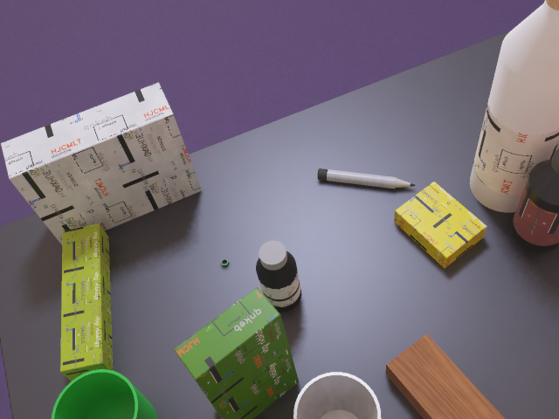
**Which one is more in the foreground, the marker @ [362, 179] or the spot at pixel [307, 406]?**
the spot at pixel [307, 406]

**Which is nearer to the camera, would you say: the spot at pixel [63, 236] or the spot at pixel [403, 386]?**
the spot at pixel [403, 386]

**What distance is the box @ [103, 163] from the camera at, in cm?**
76.6 cm

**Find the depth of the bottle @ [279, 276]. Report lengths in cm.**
70.4 cm

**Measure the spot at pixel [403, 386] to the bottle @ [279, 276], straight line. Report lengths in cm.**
17.7 cm

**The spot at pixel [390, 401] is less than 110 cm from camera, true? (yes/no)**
yes

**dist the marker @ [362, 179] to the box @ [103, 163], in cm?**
33.0 cm

